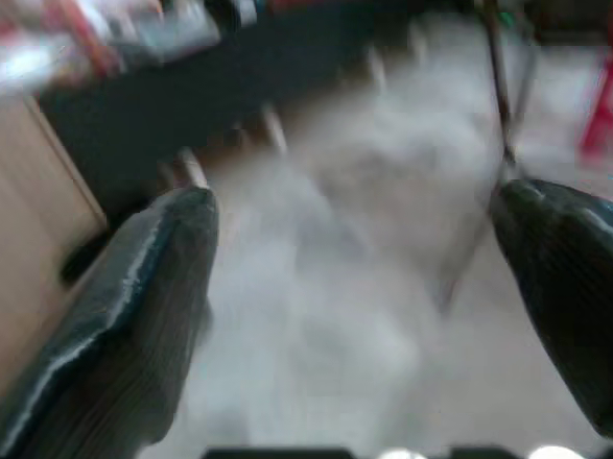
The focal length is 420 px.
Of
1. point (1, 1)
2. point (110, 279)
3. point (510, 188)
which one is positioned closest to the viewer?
point (110, 279)

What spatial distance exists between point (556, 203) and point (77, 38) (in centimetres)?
120.0

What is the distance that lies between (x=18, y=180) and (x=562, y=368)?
3.380 feet

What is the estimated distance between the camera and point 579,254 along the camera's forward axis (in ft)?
0.227

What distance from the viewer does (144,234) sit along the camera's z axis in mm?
67

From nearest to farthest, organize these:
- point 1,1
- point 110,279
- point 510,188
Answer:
point 110,279 → point 510,188 → point 1,1

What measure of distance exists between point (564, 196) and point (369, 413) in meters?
0.788

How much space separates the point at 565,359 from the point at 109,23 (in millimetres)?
1230

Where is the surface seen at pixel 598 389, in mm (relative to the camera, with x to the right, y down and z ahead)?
(48, 26, 70)

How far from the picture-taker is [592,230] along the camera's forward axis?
0.219 ft

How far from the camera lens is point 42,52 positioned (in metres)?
1.017

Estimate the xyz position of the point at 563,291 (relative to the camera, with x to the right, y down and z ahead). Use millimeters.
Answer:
(45, 11, 75)

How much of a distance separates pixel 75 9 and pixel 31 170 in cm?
43.9

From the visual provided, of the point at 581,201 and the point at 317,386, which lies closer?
the point at 581,201

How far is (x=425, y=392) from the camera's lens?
30.99 inches

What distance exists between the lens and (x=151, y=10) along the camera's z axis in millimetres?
1111

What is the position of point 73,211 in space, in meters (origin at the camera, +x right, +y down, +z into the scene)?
(-0.540, -0.043, 0.980)

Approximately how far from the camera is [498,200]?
0.095 metres

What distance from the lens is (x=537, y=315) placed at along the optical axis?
0.276 ft

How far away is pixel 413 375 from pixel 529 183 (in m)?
0.796

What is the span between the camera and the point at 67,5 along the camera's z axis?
41.04 inches

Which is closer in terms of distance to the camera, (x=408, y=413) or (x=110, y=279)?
(x=110, y=279)
